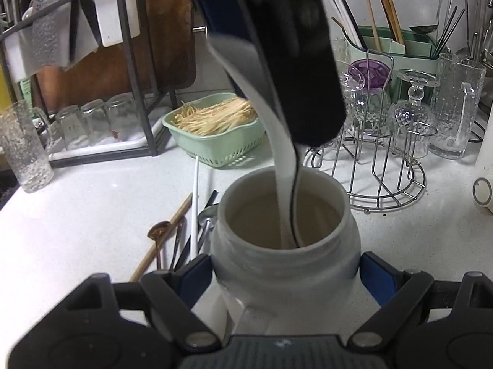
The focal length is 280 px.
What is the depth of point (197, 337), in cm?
5.3
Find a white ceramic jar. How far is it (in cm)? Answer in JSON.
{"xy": [291, 290], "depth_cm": 11.4}
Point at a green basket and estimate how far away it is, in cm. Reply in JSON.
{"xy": [219, 149], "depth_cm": 35.7}
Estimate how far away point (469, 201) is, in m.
0.32
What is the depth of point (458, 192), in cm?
33.2
